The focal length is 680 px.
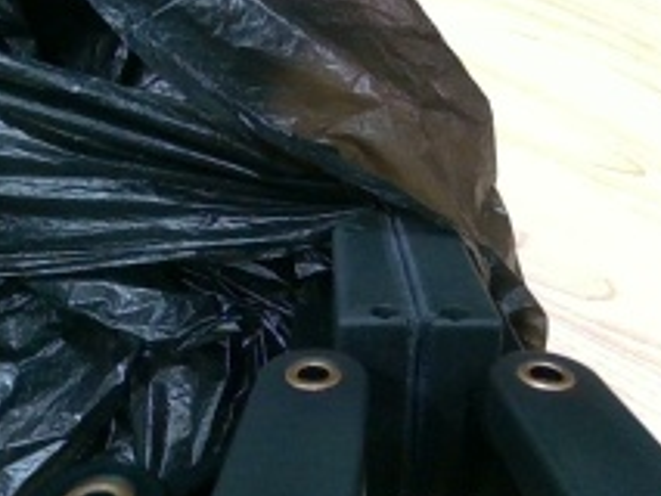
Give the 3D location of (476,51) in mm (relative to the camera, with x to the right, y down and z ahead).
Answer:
(76, -104, 354)

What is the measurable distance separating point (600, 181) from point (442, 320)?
254 mm

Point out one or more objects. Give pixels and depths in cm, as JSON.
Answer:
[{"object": "bag", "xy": [69, 178], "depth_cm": 11.5}]

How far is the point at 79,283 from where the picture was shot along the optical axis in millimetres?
125

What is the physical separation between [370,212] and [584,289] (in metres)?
0.187

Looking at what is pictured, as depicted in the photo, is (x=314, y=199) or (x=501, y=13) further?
(x=501, y=13)

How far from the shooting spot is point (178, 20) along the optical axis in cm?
10.8

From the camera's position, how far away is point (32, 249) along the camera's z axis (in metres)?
0.120

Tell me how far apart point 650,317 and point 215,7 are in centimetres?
22.7

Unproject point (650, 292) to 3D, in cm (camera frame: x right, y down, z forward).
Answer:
(13.0, 1.8, 27.6)

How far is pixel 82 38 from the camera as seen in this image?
0.126m

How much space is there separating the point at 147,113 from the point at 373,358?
56 millimetres

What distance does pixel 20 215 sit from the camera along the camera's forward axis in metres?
0.119

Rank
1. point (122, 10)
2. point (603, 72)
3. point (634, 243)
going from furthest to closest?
1. point (603, 72)
2. point (634, 243)
3. point (122, 10)

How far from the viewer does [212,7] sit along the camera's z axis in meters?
0.110

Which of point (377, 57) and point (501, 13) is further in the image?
point (501, 13)

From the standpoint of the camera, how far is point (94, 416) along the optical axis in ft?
0.378

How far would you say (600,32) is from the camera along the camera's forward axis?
35.3 centimetres
